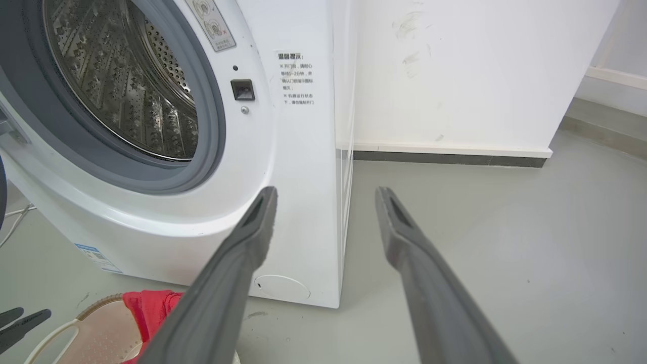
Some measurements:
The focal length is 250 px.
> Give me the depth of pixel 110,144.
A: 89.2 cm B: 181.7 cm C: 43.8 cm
C
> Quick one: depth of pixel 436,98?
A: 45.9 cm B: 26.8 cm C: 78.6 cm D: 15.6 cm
C
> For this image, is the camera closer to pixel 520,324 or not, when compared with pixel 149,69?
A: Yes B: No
A
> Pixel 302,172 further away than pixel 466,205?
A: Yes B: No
B
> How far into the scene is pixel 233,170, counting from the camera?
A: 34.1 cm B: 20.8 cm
A
